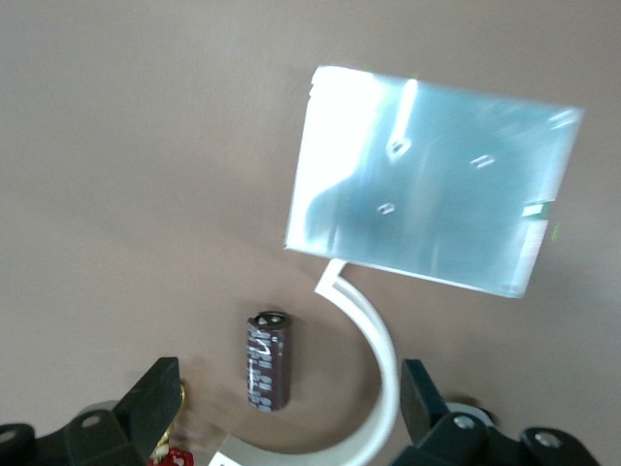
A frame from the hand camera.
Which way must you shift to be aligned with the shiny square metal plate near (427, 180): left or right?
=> right
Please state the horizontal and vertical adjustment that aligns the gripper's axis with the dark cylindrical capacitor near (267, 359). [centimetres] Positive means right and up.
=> -2.1, -2.6
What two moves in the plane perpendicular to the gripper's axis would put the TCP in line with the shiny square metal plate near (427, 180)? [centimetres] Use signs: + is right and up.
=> 7.1, 8.9
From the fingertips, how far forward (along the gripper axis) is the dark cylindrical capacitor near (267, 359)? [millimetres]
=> 83
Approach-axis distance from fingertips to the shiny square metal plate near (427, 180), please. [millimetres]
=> 44
